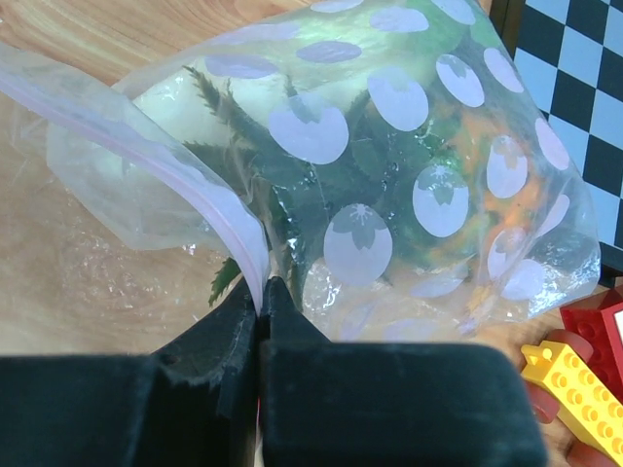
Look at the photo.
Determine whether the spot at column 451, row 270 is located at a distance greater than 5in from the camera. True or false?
true
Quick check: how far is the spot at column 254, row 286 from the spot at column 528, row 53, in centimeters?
27.6
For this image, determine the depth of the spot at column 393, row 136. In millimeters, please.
160
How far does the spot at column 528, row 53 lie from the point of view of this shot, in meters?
0.293
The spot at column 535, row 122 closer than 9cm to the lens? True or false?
false
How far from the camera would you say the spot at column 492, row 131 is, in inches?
7.2
